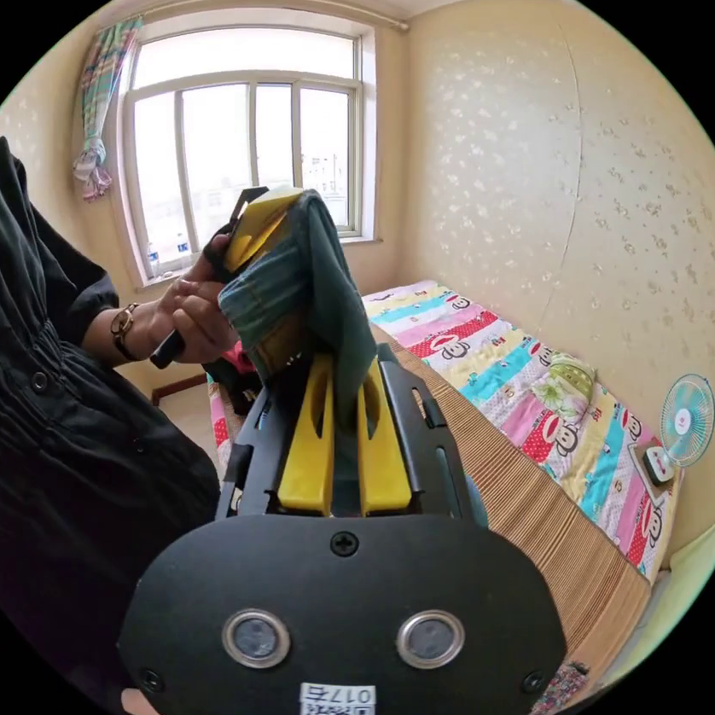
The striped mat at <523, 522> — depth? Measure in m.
0.540

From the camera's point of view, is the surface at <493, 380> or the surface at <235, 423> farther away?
surface at <493, 380>

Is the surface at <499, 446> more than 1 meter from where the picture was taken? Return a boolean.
false

